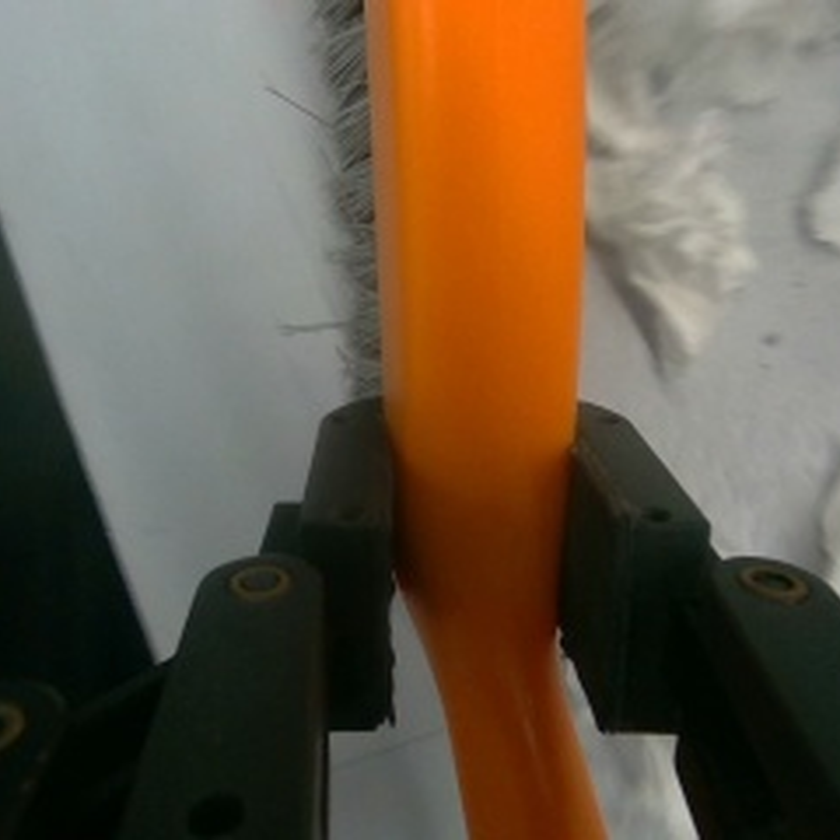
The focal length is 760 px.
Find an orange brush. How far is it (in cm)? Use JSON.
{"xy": [477, 264], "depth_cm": 8.3}
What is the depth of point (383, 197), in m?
0.09
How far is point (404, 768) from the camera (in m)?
0.16
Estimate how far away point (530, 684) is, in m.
0.09
